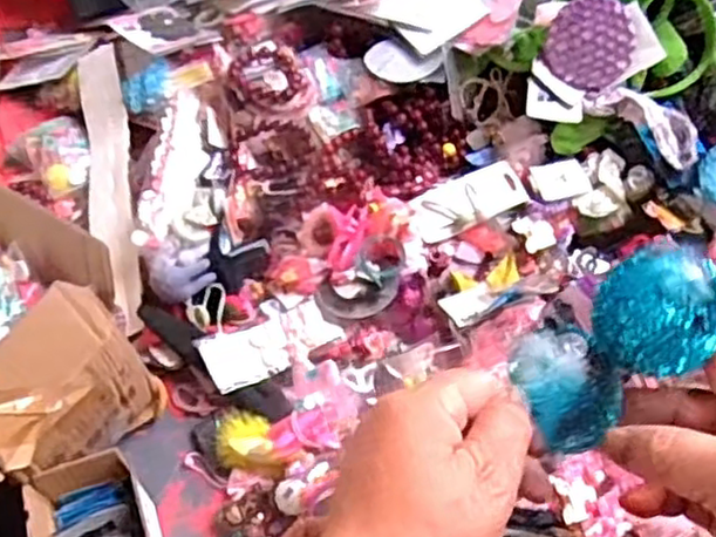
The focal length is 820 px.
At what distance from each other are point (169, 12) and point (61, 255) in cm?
47.6

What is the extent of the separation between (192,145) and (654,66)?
1.780 ft

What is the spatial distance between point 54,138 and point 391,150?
43.0cm

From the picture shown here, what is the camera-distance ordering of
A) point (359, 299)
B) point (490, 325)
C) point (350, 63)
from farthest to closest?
1. point (350, 63)
2. point (359, 299)
3. point (490, 325)

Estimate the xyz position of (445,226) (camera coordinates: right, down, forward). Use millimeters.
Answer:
(100, -47, 931)

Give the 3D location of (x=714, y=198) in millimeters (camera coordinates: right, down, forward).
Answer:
(419, -82, 948)

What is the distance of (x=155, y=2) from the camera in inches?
44.52

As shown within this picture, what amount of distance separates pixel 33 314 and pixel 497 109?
0.59 meters

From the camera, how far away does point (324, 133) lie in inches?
37.55

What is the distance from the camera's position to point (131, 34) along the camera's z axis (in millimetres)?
1043

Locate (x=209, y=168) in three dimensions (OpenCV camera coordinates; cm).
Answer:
(-17.0, -11.5, 96.0)

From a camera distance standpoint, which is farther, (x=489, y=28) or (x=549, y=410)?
(x=489, y=28)

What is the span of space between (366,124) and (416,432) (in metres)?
0.72

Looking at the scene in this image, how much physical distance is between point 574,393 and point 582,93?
678 millimetres

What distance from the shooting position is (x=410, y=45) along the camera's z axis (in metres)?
0.99

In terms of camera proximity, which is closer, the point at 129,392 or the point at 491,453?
the point at 491,453

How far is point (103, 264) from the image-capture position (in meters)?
0.70

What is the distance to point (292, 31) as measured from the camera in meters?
1.08

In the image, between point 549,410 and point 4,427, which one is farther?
point 4,427

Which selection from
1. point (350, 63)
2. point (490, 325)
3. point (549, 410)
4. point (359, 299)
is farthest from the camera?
point (350, 63)

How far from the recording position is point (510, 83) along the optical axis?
1001 millimetres

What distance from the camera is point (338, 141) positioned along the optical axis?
957 mm

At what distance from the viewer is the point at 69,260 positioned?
72.7 cm
